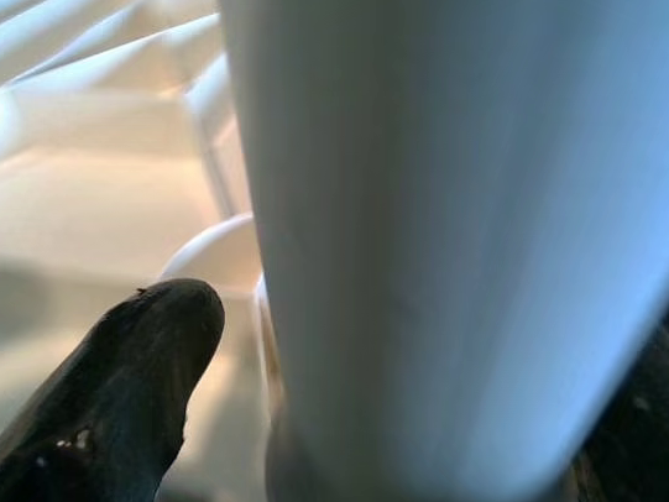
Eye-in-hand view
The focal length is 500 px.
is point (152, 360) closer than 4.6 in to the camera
yes

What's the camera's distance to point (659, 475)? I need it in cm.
roughly 6.3 cm

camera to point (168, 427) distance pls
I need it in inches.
roughly 2.9 in

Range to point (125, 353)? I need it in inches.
roughly 2.7 in

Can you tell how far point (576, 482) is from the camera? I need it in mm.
roughly 72 mm

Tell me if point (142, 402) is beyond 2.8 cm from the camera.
yes

